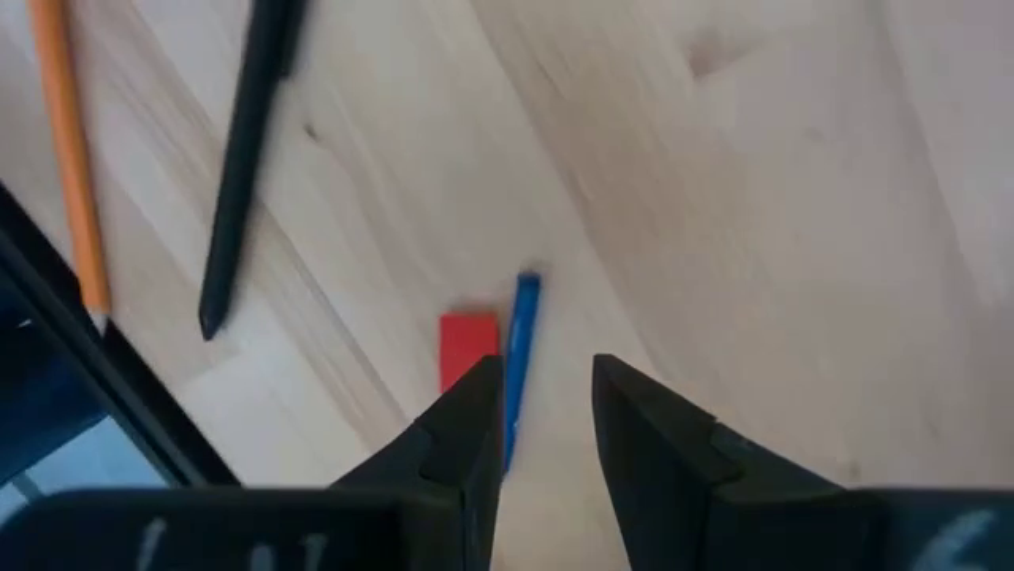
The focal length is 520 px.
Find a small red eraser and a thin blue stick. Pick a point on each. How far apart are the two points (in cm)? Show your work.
Small red eraser: at (468, 348), depth ≈ 18.4 cm
Thin blue stick: at (520, 324), depth ≈ 17.6 cm
Offset in the image plane ≈ 2.1 cm
Depth offset = 18.4 − 17.6 = 0.8 cm
Straight-line distance = √(offset in the image plane² + depth offset²) = √(2.1² + 0.8²) = 2.2 cm
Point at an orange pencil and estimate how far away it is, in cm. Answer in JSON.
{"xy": [70, 159], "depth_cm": 18.2}
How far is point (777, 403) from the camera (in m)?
0.175
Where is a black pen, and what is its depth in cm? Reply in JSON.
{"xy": [246, 159], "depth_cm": 16.9}
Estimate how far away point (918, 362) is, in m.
0.162
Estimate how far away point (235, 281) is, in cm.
19.1
